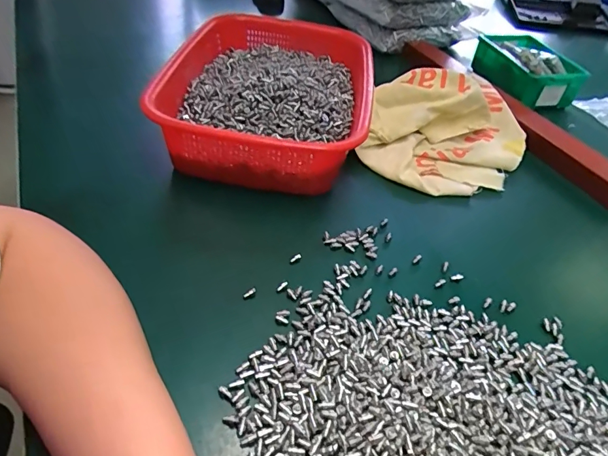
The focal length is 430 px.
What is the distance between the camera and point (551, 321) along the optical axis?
0.339m

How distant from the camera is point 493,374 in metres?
0.298

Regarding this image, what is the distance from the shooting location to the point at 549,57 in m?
0.613

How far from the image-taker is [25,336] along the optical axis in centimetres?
22.3

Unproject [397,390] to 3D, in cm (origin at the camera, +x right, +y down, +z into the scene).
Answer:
(5.9, 10.3, 27.3)

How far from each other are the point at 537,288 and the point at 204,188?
0.314 meters

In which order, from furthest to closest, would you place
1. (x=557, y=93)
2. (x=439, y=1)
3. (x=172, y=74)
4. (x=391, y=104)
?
1. (x=439, y=1)
2. (x=557, y=93)
3. (x=391, y=104)
4. (x=172, y=74)

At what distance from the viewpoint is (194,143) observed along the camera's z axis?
37.5 cm

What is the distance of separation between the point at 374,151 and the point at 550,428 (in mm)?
307

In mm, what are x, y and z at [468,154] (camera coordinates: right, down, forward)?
(186, -83, 486)

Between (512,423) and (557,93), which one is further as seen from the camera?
(557,93)

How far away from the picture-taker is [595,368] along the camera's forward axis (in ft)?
1.018

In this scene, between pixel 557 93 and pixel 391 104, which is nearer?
pixel 391 104

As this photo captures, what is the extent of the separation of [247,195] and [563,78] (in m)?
0.472

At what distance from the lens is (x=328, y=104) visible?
453 millimetres

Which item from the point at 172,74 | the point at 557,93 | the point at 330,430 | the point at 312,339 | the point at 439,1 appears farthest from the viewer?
the point at 439,1

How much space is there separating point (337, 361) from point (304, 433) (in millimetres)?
53

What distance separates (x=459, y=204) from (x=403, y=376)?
8.78 inches

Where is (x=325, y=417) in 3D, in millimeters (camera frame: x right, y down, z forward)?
(13, 112, 256)

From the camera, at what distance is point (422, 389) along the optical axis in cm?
27.7

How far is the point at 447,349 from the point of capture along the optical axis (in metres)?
0.310

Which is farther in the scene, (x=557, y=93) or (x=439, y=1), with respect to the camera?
(x=439, y=1)

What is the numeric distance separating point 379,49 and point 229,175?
1.365 ft
